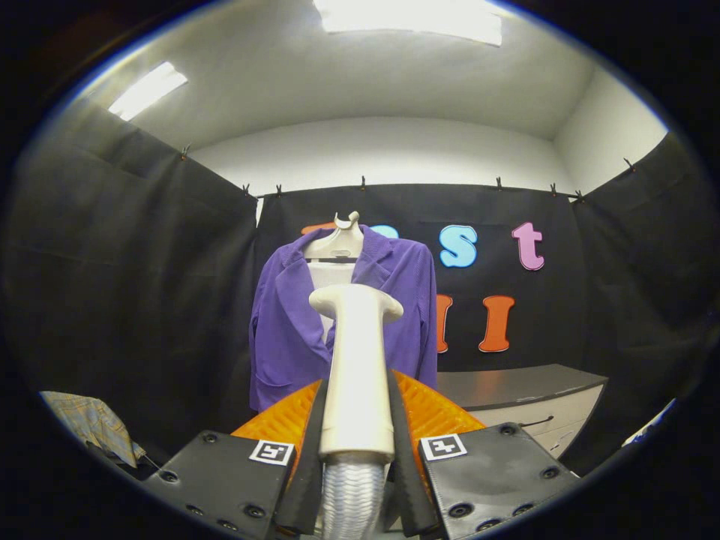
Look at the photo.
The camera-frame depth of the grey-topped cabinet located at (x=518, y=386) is 0.520 m.
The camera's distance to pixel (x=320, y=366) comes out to 0.483 m.
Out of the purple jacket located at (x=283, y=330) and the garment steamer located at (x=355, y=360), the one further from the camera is the purple jacket.
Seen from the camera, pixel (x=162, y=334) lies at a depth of 0.722 m.
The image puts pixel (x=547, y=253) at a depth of 1.056 m.
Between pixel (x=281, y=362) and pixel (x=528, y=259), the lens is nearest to pixel (x=281, y=362).
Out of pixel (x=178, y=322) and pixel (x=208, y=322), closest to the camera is pixel (x=178, y=322).
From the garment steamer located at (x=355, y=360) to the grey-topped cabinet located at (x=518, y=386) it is 0.695 m.
